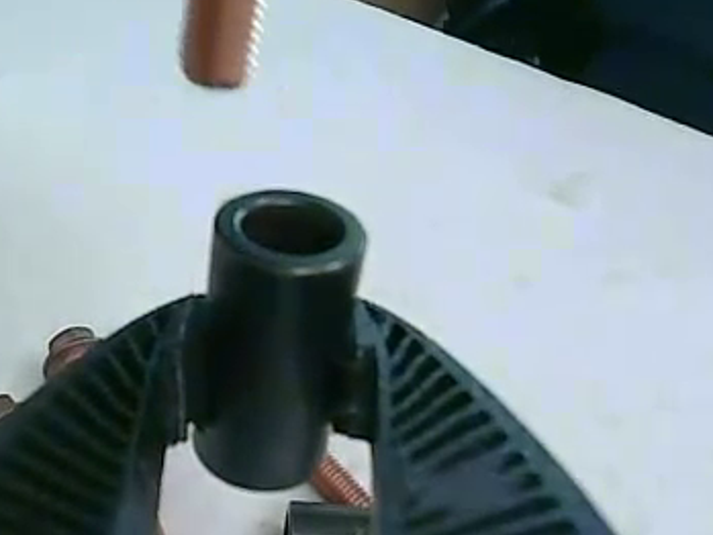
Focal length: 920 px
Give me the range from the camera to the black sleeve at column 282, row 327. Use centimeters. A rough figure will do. 12 cm.
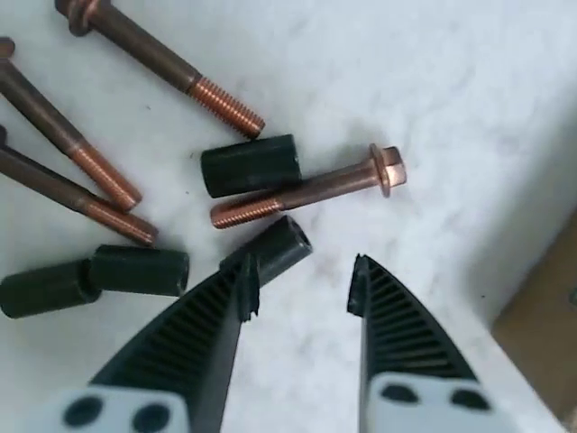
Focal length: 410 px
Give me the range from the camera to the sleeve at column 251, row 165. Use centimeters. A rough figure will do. 13 cm.
